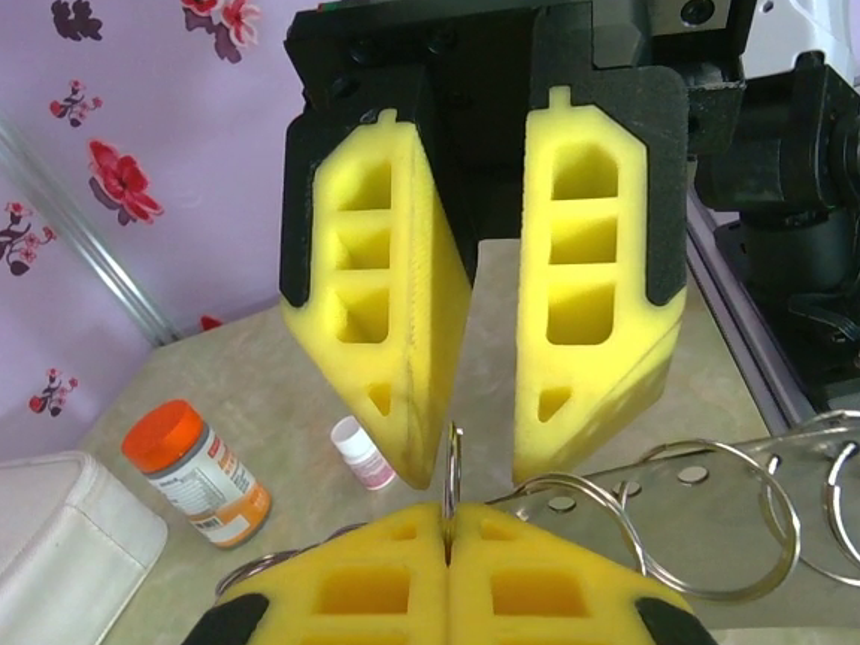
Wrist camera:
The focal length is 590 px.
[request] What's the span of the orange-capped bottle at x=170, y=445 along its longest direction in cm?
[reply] 11.5
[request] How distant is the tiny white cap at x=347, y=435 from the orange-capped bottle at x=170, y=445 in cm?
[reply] 11.6
